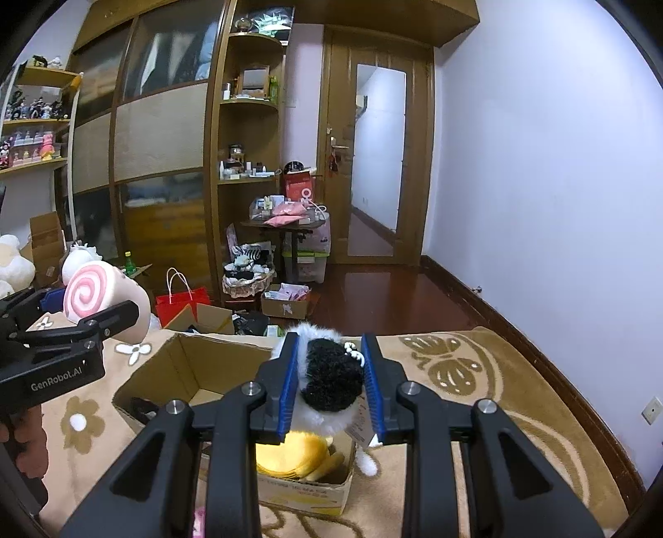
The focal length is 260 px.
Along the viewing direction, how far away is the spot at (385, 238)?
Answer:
2.08 m
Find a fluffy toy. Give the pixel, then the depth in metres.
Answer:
(330, 381), 0.10 m
